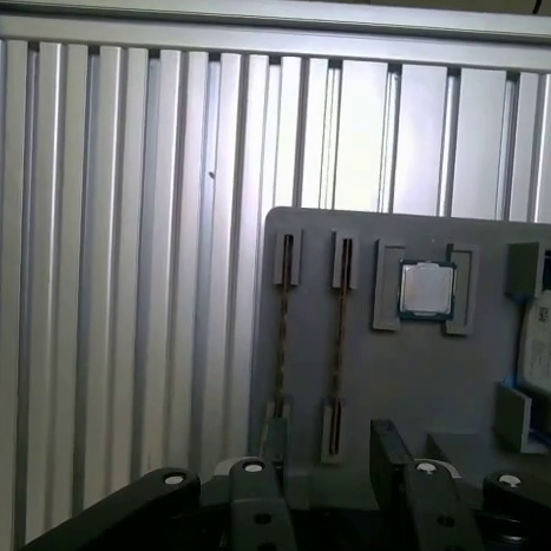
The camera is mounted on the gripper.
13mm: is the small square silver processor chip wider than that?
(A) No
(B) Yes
(B) Yes
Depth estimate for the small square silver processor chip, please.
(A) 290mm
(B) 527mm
(A) 290mm
